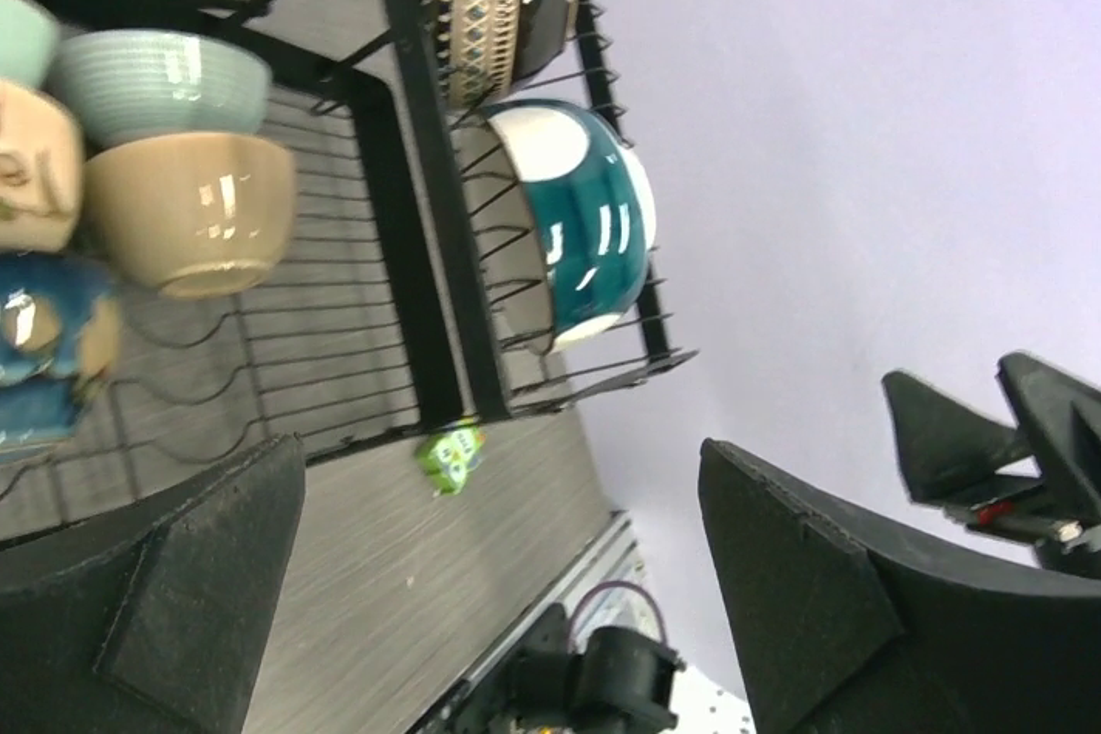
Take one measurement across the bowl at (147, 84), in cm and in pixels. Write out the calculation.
Physical size ≈ 10.4 cm
Edges: (57, 94), (270, 73)
Size in pixels = sqrt((270 - 57)^2 + (94 - 73)^2) = 214 px
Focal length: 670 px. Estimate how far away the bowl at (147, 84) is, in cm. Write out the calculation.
Depth = focal length * physical size / size in pixels = 670 * 10.4 / 214 = 32.6 cm
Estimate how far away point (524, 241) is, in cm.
26.2
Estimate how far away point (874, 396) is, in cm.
68.8
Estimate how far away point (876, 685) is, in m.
0.08
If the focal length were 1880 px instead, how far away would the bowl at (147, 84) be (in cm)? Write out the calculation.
Depth = focal length * physical size / size in pixels = 1880 * 10.4 / 214 = 91.4 cm
